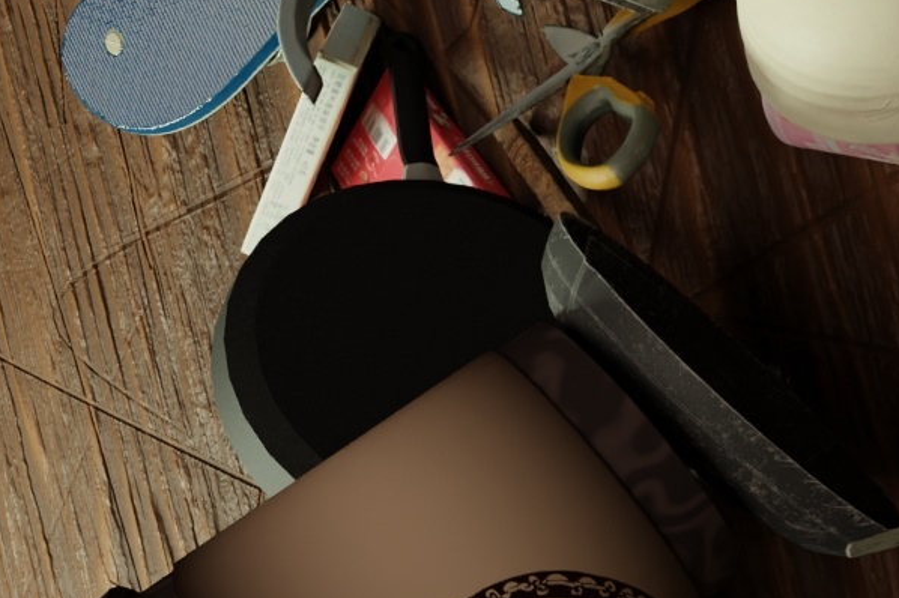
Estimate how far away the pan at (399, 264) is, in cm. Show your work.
Edge pixels: (232, 446), (544, 216)
Actual size ~ 20.3 cm
Apparent size = sqrt((544 - 232)**2 + (446 - 216)**2) = 388 px
Focal length ~ 1380 px
Depth = focal length * actual size / apparent size = 1380 * 20.3 / 388 = 72.2 cm
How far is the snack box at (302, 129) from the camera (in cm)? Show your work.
Edge pixels: (350, 4), (248, 255)
Actual size ~ 16.7 cm
Apparent size = sqrt((350 - 248)**2 + (255 - 4)**2) = 271 px
Depth = focal length * actual size / apparent size = 1380 * 16.7 / 271 = 85.0 cm
